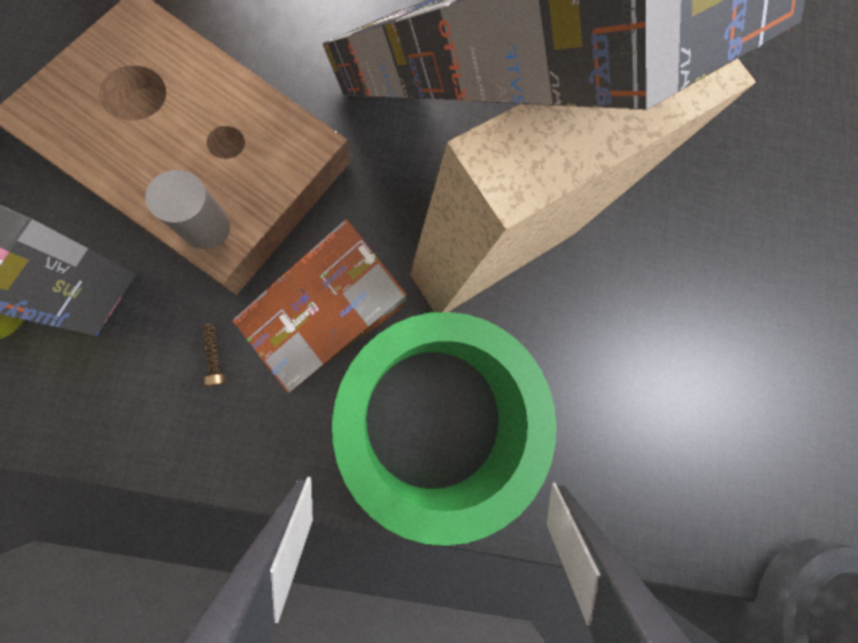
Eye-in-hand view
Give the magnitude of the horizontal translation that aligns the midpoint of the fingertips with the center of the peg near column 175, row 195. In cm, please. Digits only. 16.5
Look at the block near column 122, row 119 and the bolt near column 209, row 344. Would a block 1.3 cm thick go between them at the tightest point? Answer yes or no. Yes.
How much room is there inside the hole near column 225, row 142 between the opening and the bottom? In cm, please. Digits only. 1.1
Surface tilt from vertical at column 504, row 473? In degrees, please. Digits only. 1
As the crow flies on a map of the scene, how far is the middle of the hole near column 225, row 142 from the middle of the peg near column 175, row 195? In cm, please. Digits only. 4.9
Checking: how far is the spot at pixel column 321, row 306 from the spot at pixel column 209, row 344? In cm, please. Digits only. 6.2
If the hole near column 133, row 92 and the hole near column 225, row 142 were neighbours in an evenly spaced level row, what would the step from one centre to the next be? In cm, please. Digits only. 5.6
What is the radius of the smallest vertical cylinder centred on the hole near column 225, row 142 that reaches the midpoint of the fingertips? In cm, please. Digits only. 20.1
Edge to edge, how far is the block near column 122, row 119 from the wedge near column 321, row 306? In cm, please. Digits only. 1.1
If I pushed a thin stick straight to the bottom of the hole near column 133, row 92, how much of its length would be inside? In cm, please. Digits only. 1.7
